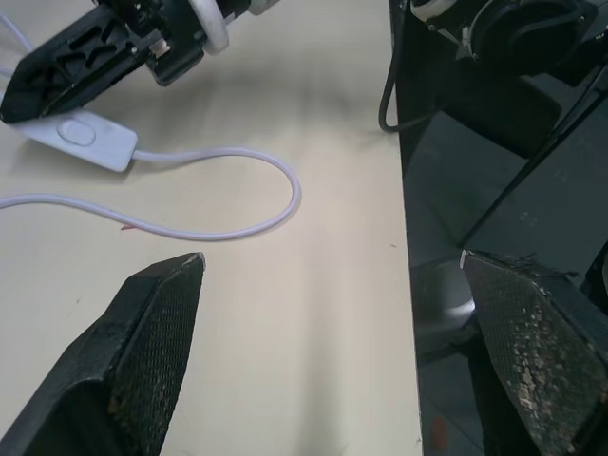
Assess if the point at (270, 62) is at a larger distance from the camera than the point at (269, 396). yes
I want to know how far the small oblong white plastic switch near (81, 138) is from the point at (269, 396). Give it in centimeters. 17.0 cm
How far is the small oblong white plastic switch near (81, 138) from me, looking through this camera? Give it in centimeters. 20.5 cm
